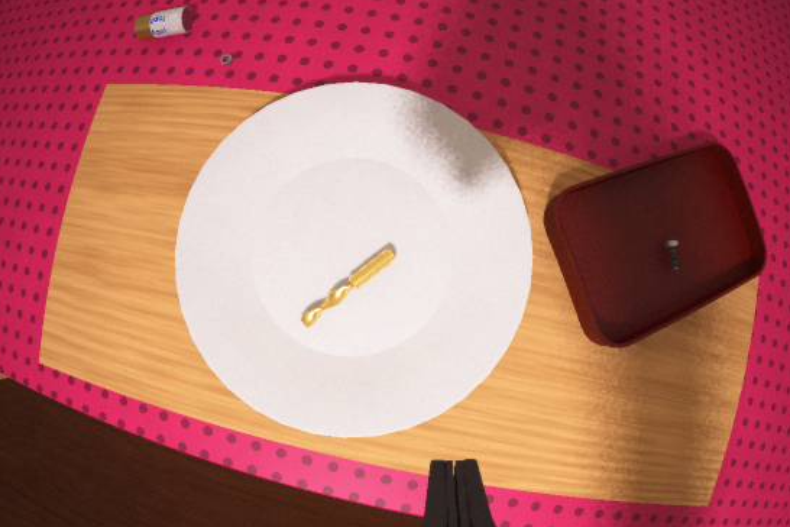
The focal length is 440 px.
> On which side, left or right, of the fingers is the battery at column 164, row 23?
left
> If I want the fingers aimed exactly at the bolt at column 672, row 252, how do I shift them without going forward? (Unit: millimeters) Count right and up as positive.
[198, 18]
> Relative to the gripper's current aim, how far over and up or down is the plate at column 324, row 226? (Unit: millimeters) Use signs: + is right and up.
[-79, 28]
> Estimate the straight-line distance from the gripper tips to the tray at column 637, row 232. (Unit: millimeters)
284
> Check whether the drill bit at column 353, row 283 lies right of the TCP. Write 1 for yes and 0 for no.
0
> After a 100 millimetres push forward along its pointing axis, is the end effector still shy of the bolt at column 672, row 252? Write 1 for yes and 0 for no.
1
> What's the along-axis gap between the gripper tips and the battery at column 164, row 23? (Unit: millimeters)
264
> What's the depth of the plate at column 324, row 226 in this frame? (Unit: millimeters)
311
